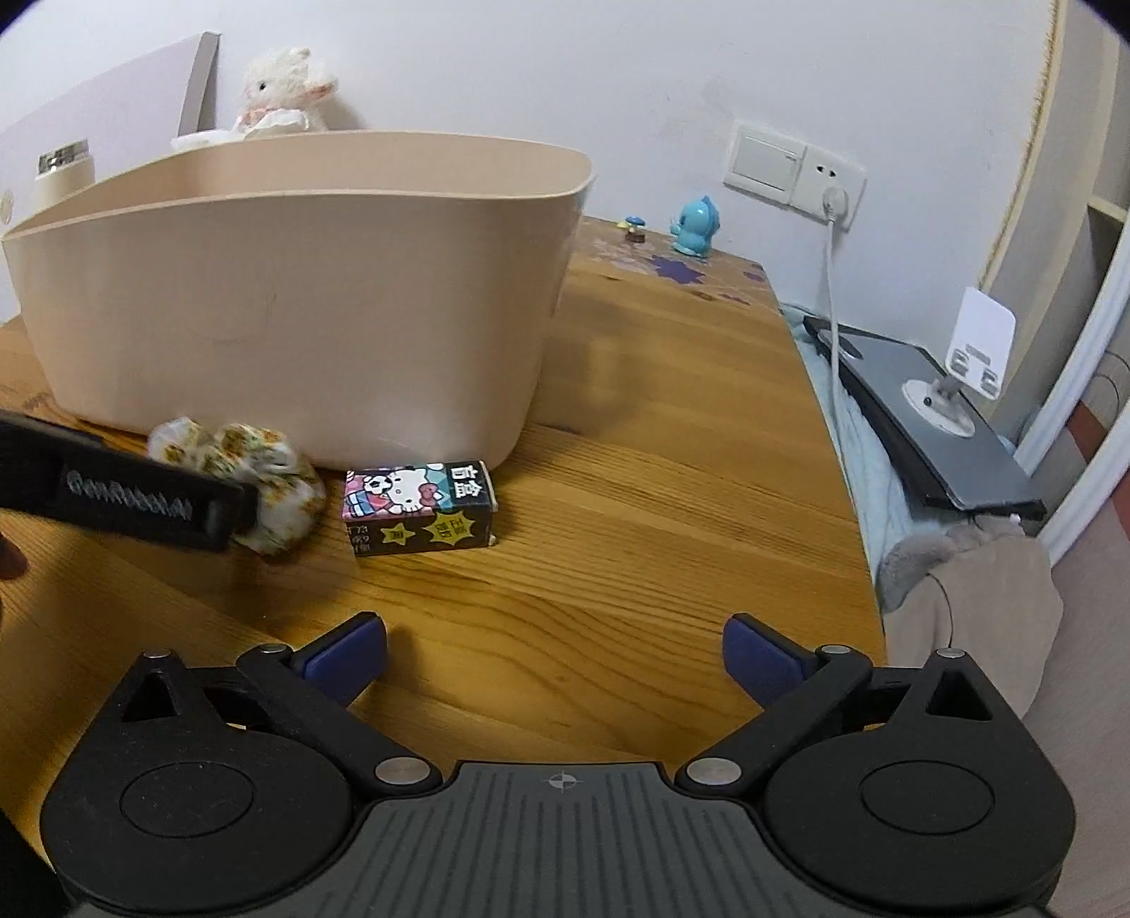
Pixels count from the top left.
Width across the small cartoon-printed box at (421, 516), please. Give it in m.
0.031 m
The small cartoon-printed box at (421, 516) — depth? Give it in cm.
17.2 cm
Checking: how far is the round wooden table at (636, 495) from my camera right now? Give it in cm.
23.0 cm
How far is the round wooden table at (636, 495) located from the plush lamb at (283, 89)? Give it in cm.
66.3 cm
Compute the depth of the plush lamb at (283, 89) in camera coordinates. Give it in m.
0.436 m
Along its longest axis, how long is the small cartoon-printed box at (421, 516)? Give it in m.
0.053 m
